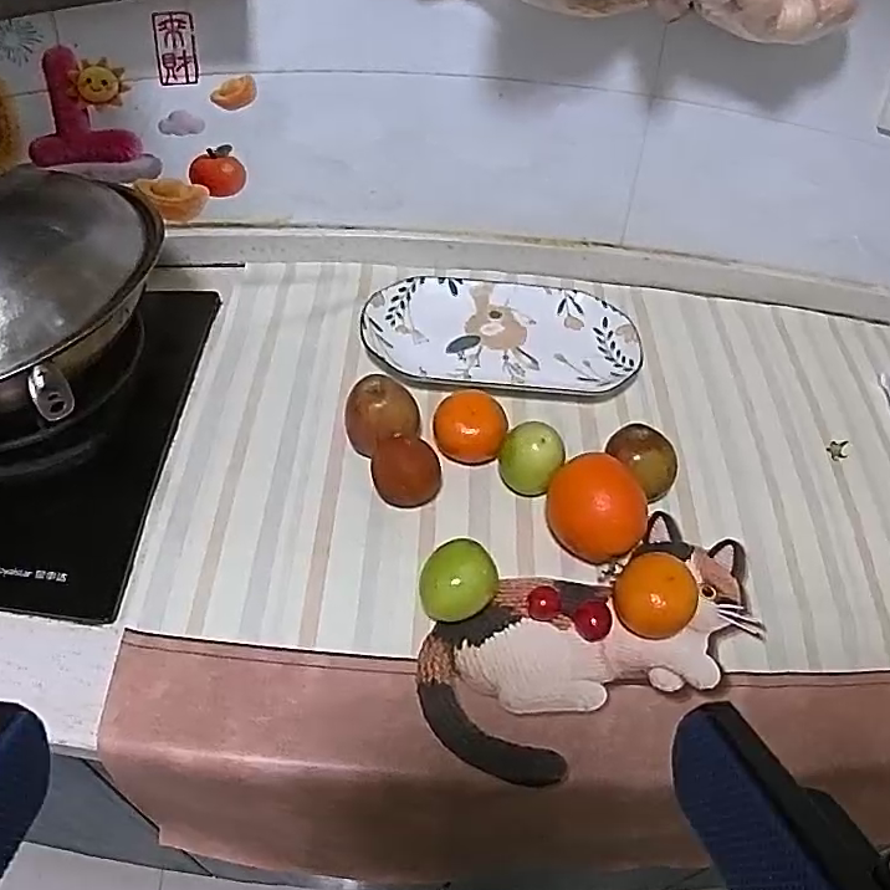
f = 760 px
### Locate a green apple with one point.
column 459, row 581

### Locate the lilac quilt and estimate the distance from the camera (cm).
I can't spot any lilac quilt.

### Locate the empty oval floral plate and estimate the distance from the camera (cm).
column 499, row 332, 75.1 centimetres

